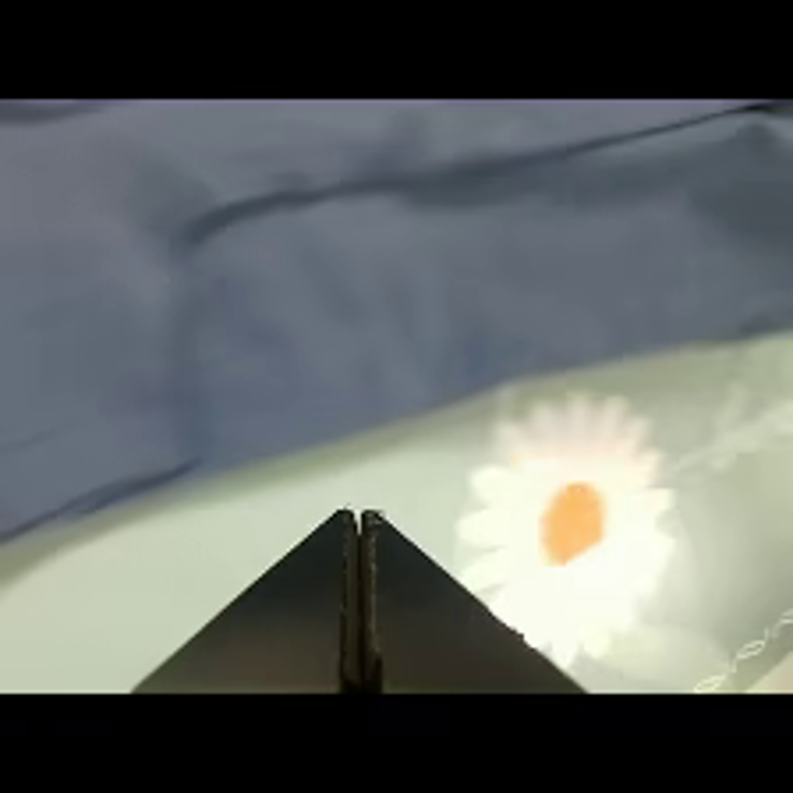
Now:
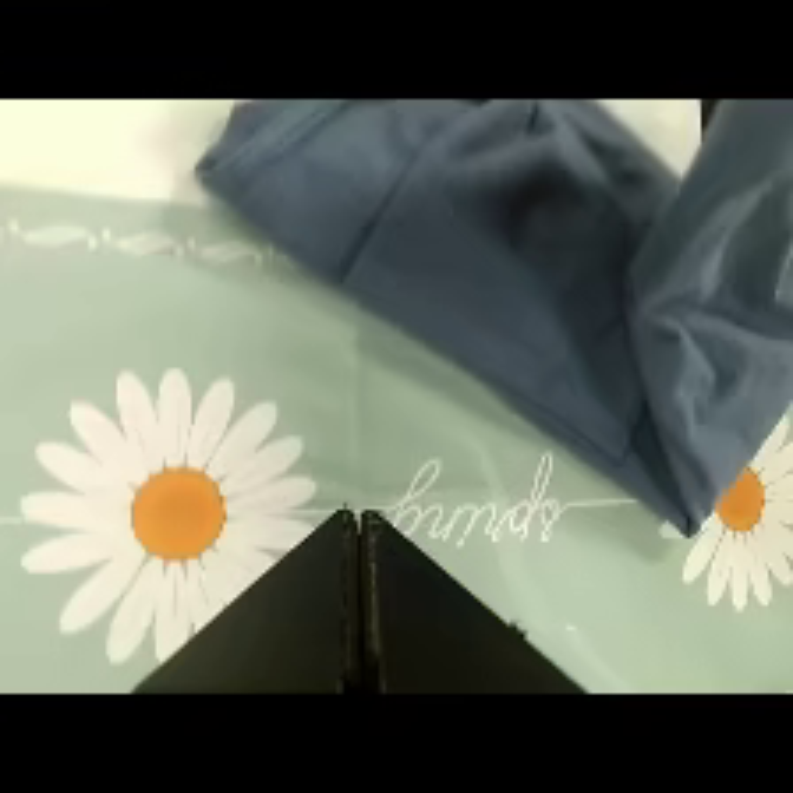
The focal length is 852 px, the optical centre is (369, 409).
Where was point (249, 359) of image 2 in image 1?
out of view
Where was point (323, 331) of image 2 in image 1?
out of view
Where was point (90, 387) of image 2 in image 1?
out of view
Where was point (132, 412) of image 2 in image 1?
out of view
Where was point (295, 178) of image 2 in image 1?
out of view
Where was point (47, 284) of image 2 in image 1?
out of view
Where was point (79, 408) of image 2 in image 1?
out of view
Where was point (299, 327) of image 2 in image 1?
out of view
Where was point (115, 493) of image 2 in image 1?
out of view
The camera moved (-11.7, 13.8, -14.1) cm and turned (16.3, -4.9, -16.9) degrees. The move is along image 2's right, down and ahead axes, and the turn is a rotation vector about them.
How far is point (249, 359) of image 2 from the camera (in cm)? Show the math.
Match in image 1: out of view, so can't triangulate
Depth ≈ 36.4 cm
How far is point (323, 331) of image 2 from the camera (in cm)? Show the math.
Match in image 1: out of view, so can't triangulate
Depth ≈ 38.0 cm
